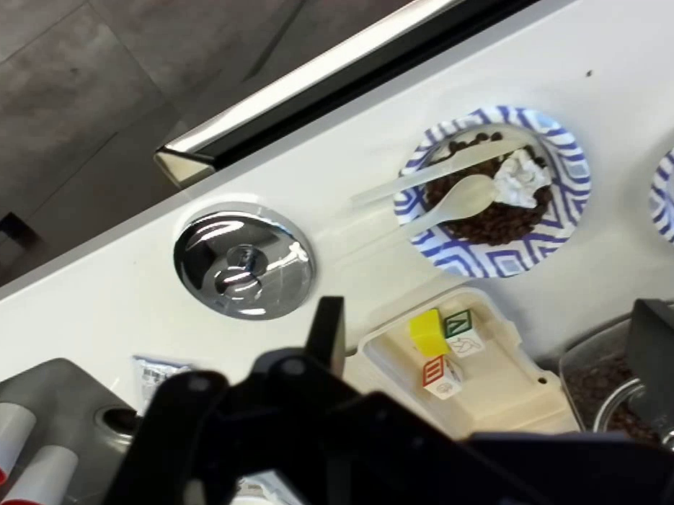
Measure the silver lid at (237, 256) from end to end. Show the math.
Actual size ≈ 12.5 cm
Edges: (189, 223), (303, 301)
Apparent size = √((303 − 189)² + (301 − 223)²) = 138 px
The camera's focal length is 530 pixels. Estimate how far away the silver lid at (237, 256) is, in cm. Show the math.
Depth = focal length × actual size ÷ apparent size = 530 × 12.5 ÷ 138 = 48.0 cm
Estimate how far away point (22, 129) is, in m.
1.348
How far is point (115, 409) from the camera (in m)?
0.975
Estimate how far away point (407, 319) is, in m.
0.531
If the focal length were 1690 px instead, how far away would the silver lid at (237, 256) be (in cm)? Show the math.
Depth = focal length × actual size ÷ apparent size = 1690 × 12.5 ÷ 138 = 153.1 cm
